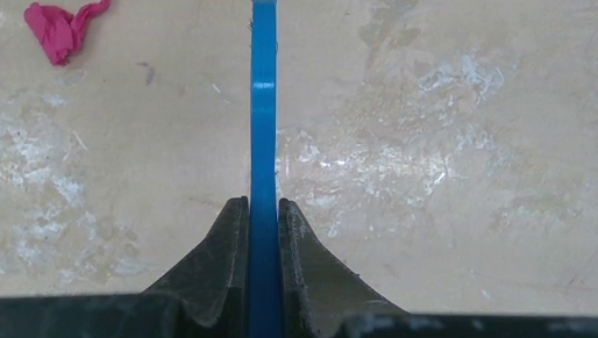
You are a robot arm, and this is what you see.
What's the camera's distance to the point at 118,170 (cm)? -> Estimated at 38.5 centimeters.
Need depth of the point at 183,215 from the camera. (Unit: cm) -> That's 38.5 centimeters.
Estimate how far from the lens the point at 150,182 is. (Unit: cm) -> I'd estimate 38.5 centimeters.
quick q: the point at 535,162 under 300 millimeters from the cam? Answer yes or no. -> No
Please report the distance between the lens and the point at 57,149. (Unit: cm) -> 38.4 centimeters, roughly.
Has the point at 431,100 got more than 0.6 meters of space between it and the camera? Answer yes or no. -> No
